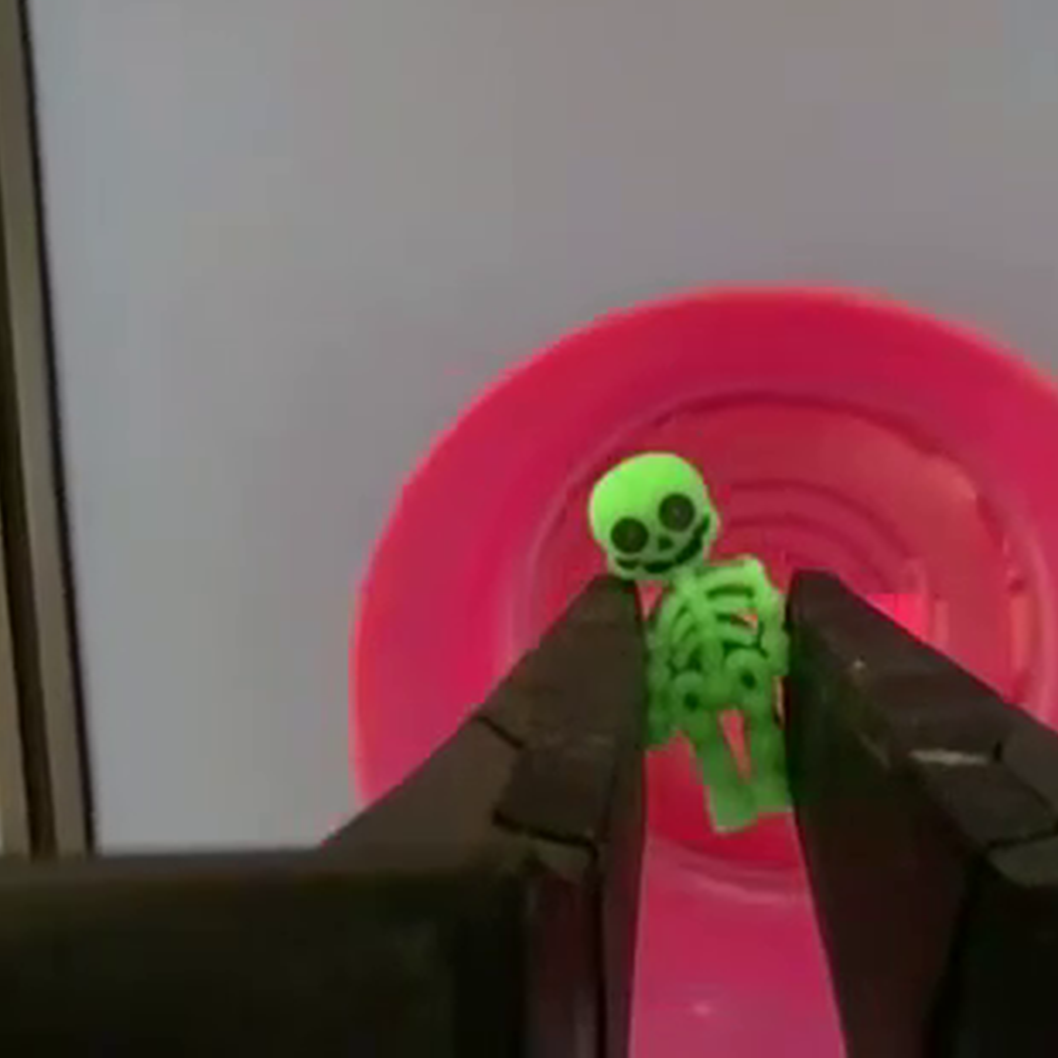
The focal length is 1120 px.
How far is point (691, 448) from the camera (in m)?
0.19
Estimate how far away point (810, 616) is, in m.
0.09
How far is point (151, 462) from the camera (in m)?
0.21
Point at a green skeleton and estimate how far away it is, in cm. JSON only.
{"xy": [715, 643], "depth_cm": 9.8}
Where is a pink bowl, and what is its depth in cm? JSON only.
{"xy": [912, 472], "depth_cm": 18.4}
